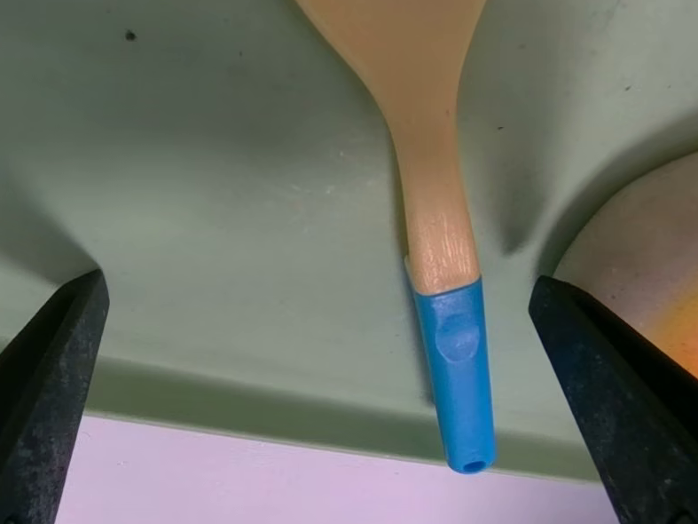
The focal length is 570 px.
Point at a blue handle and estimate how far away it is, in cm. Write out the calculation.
Pixel: (452, 314)
Edge pixels: (432, 383), (488, 374)
Size in pixels = √((488 - 432)² + (383 - 374)²) = 57 px
True size ≈ 1.3 cm
Distance = focal length · true size / size in pixels = 570 · 1.3 / 57 = 13.0 cm
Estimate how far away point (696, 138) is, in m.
0.11
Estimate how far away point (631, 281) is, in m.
0.12
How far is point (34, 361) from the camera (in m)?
0.09
